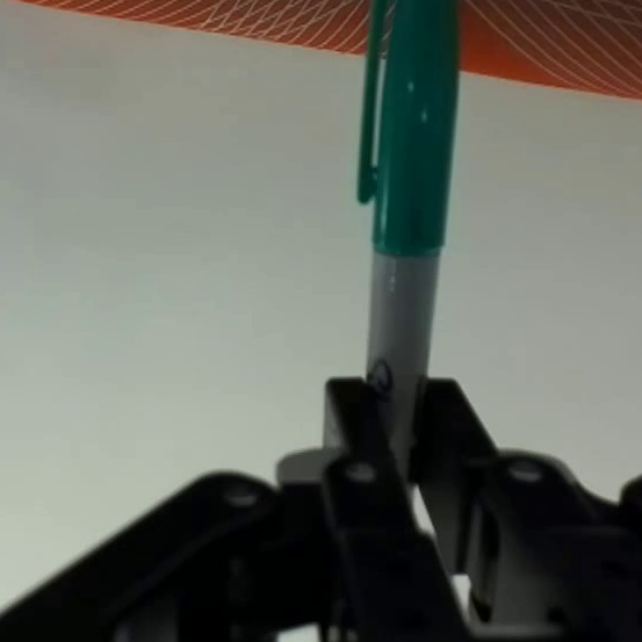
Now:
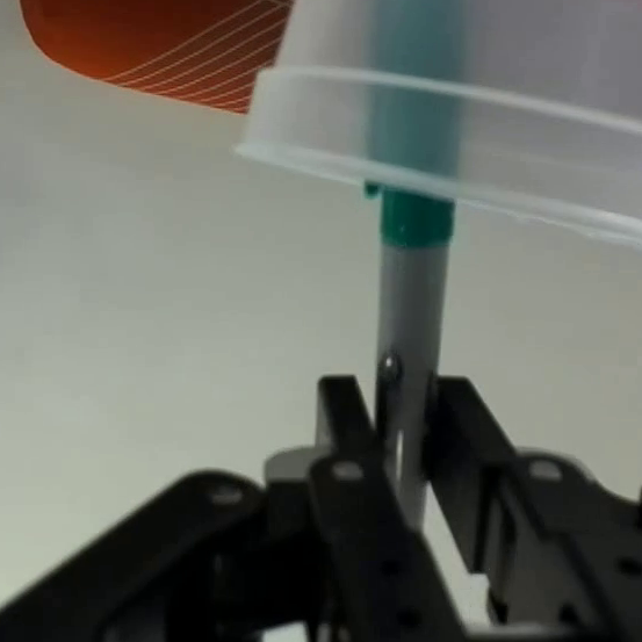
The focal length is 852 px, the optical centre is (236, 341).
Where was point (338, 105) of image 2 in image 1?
out of view
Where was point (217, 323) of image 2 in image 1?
[178, 253]
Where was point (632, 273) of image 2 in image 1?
[588, 170]
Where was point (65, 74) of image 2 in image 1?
[0, 5]
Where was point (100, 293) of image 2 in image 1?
[56, 231]
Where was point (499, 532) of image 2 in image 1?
on the gripper
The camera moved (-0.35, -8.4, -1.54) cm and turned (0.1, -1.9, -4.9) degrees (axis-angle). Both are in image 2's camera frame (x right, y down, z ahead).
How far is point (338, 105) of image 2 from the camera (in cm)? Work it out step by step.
Same point in image 1: out of view, so can't triangulate
Estimated depth ≈ 12.6 cm
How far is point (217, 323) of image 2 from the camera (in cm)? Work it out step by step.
Same point in image 1: (178, 253)
Lens distortion: small
With the camera's turn undone = (178, 253) rotated by (-0.1, 1.9, 4.9) degrees = (214, 251)
Parallax in y = 251 − 323 = -72 px
Pixels from centre = 251 − 341 = -90 px
Depth = (focal length × move down − pixels from centre × move ahead) / parallax = (852 × (-8.4) − (-90) × (-1.54)) / (-72) = (-7156.8 − 138.6) / (-72) = -7295.4 / (-72) = 101.3 cm
